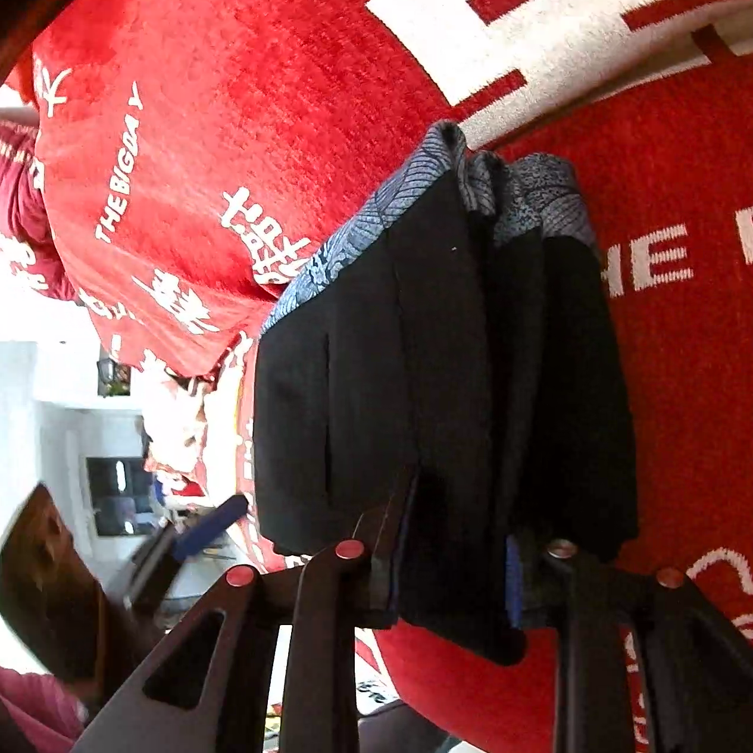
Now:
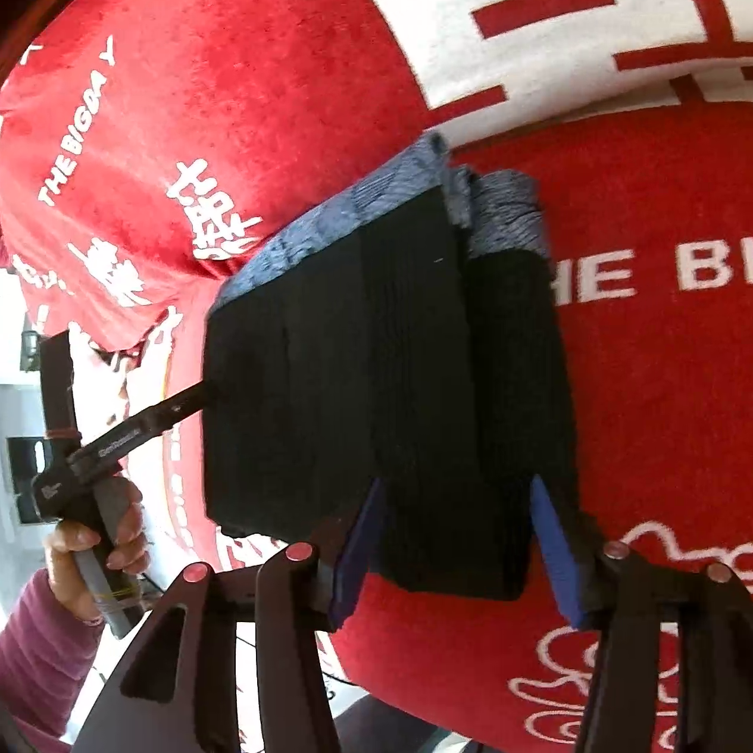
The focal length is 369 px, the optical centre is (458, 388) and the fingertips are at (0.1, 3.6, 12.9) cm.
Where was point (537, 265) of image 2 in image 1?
[578, 251]
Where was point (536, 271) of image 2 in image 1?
[576, 258]
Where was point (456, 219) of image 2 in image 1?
[474, 205]
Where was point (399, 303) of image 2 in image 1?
[423, 309]
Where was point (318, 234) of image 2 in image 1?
[350, 244]
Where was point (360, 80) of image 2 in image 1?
[376, 89]
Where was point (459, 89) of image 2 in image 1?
[475, 81]
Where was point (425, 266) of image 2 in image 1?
[443, 259]
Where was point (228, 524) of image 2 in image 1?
[278, 542]
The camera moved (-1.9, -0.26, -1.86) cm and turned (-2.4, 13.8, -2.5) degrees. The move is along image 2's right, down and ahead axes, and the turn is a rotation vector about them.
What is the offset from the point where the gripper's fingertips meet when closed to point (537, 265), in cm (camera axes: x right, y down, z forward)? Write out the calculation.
In image 1: (578, 251)
Lens distortion: too large to triangulate
Depth ≈ 15.2 cm
Right of the camera ≈ 3.5 cm
Down from the camera ≈ -5.4 cm
Offset = (right, down, depth) - fingertips = (3.5, -5.4, 15.2) - (0.1, 3.6, 12.9) = (3.4, -9.0, 2.3) cm
Would the fingertips close on that exact spot? no
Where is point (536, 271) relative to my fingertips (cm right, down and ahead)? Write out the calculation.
In image 1: (576, 258)
Lens distortion: too large to triangulate
Depth ≈ 14.9 cm
Right of the camera ≈ 3.3 cm
Down from the camera ≈ -5.0 cm
Offset = (right, down, depth) - fingertips = (3.3, -5.0, 14.9) - (0.1, 3.6, 12.9) = (3.2, -8.6, 2.0) cm
Would the fingertips close on that exact spot? no
